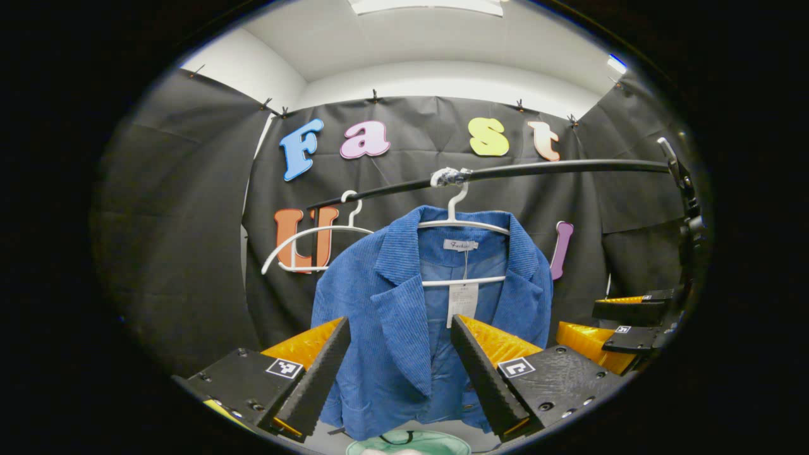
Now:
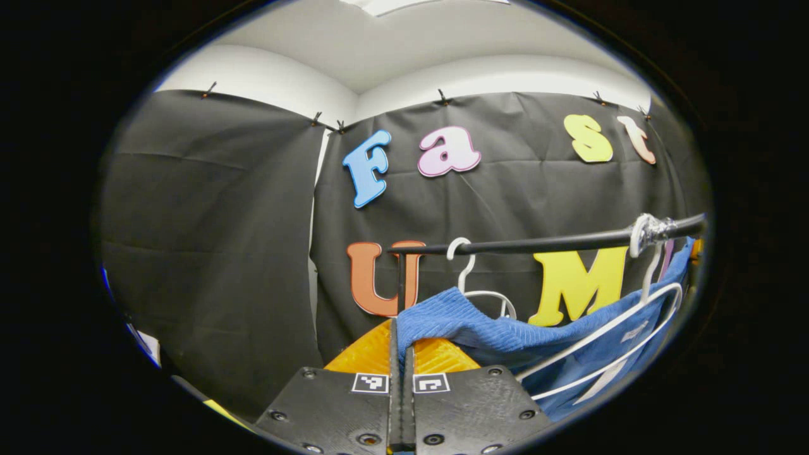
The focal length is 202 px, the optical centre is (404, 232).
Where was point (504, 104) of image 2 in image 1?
[422, 106]
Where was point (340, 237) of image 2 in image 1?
[270, 205]
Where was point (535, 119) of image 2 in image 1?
[444, 120]
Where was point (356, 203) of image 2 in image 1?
[286, 177]
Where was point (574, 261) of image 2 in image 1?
hidden
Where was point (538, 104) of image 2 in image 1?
[452, 108]
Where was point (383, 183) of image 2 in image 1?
[310, 161]
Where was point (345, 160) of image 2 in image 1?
[282, 141]
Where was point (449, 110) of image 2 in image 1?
[376, 107]
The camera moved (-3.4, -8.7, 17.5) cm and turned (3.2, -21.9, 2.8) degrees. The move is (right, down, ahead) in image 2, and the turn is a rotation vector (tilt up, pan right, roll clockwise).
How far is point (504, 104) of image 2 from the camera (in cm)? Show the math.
Same point in image 1: (422, 106)
Lens distortion: too large to triangulate
Depth: about 56.1 cm
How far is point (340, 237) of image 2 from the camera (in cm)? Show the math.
Same point in image 1: (270, 205)
Lens distortion: too large to triangulate
Depth: about 74.3 cm
